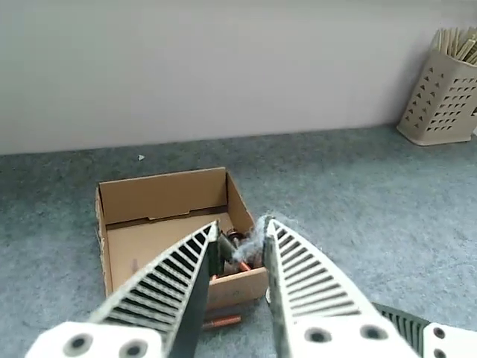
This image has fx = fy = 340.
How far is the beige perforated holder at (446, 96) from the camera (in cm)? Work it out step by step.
Physical size ~ 15.6 cm
Opposite edges: (428, 145), (465, 63)
Apparent size = sqrt((465 - 428)**2 + (145 - 63)**2) = 90 px
Distance from the camera = focal length * physical size / apparent size = 340 * 15.6 / 90 = 58.9 cm
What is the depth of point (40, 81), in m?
0.420
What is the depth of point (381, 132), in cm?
64.9
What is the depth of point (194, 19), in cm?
42.9
